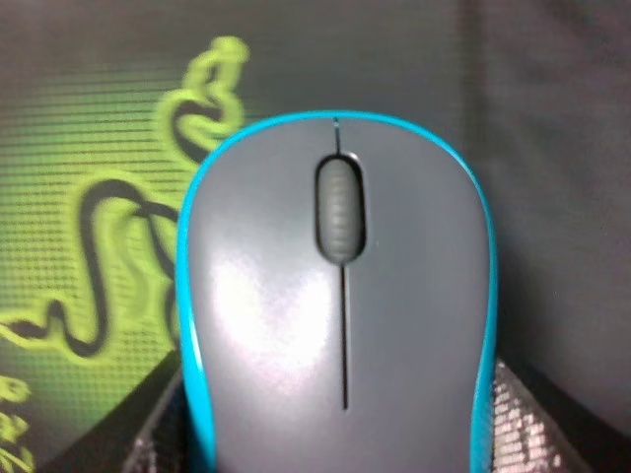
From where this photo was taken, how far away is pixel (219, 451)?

3.9 in

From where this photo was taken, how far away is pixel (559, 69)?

7.7 in

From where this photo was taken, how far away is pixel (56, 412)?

8.9 in

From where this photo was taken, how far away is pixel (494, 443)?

4.1 in

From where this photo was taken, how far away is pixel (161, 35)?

8.3 in

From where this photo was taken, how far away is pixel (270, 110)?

8.1 in

